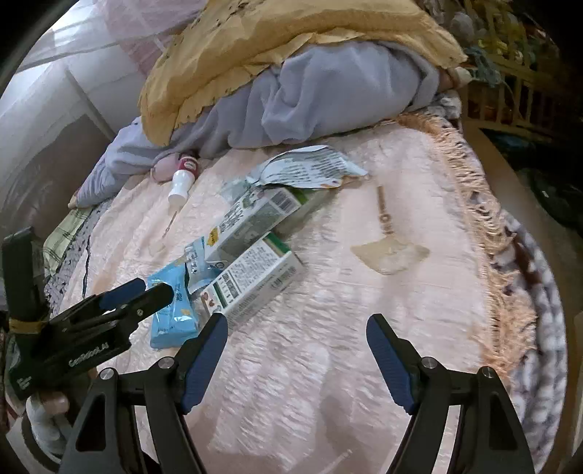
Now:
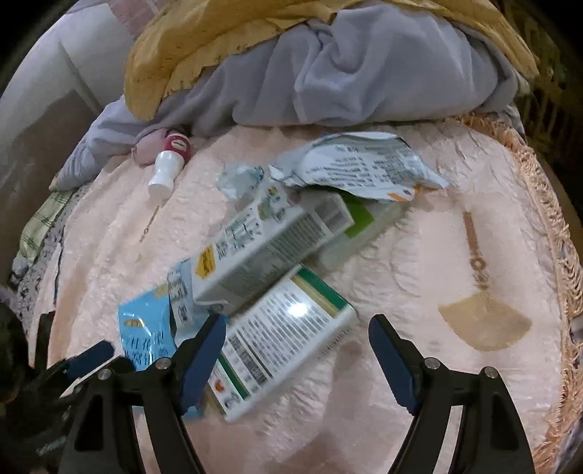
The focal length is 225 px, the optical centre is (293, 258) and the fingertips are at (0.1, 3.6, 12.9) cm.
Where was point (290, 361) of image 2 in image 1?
[253, 283]
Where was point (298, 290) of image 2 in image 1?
[264, 245]
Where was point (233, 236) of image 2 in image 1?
[228, 219]
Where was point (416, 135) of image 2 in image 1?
[354, 139]
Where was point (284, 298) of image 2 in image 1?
[256, 249]
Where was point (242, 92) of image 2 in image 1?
[232, 124]
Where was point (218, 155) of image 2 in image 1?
[219, 172]
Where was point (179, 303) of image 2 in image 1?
[191, 263]
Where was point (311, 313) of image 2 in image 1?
[269, 257]
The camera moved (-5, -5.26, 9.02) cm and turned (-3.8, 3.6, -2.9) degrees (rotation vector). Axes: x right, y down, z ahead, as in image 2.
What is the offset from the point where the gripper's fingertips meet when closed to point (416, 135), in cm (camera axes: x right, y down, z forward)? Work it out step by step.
Same point in image 1: (354, 139)
Lens distortion: too large to triangulate
Depth by eye: about 17.9 cm
Right of the camera: about 12.6 cm
Down from the camera: about -12.6 cm
From the fingertips = (right, down, depth) - fingertips = (12.6, -12.6, 17.9) - (0.1, 3.6, 12.9) = (12.5, -16.2, 5.0) cm
If I closed now, would that point be between the fingertips? no
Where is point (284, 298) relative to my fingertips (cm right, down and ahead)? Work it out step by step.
Same point in image 1: (256, 249)
Lens distortion: small
Without the rotation = (256, 249) rotated by (3.8, -3.6, 2.9) degrees = (242, 232)
Parallax in y = 232 - 298 = -66 px
Pixels from centre = 232 - 258 = -26 px
Depth = (focal length * move down - pixels from centre * move ahead) / parallax = (225 * (-5.26) - (-26) * 9.02) / (-66) = (-1183.5 - (-234.52)) / (-66) = -948.98 / (-66) = 14.4 cm
Right of the camera = (x - centre x) * depth / focal length = (284 - 293) * 14.4 / 225 = -0.6 cm
Down from the camera = (y - centre y) * depth / focal length = (298 - 258) * 14.4 / 225 = 2.6 cm
From the fingertips = (right, down, depth) - fingertips = (-0.6, 2.6, 14.4) - (0.1, 3.6, 12.9) = (-0.7, -1.0, 1.5) cm
If I closed now, would that point be between the fingertips? no
